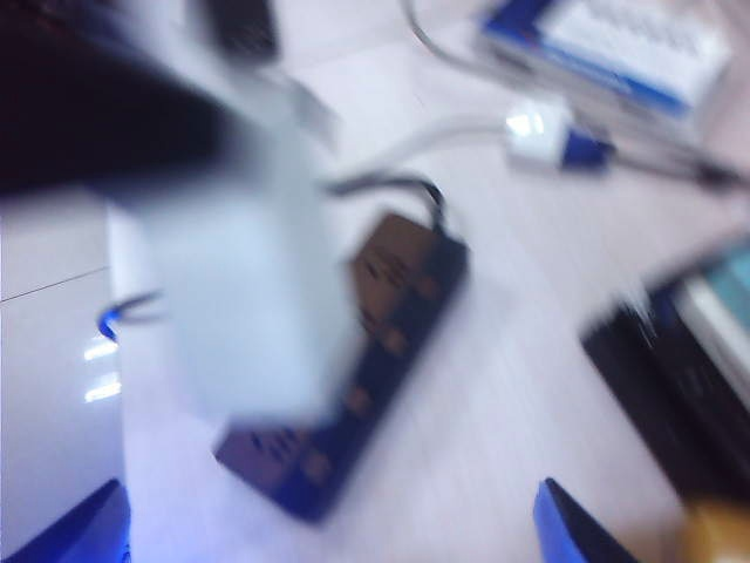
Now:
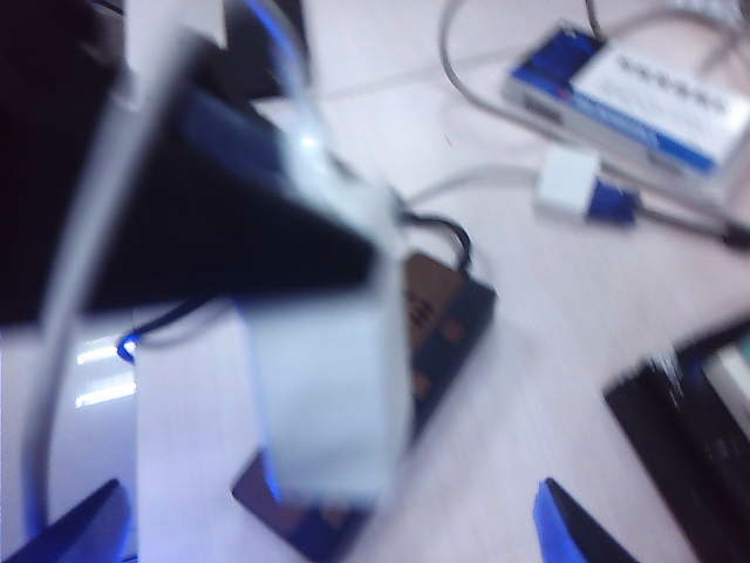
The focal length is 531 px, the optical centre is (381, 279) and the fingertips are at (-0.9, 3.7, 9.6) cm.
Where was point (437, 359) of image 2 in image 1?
[411, 315]
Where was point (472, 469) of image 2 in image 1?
[452, 421]
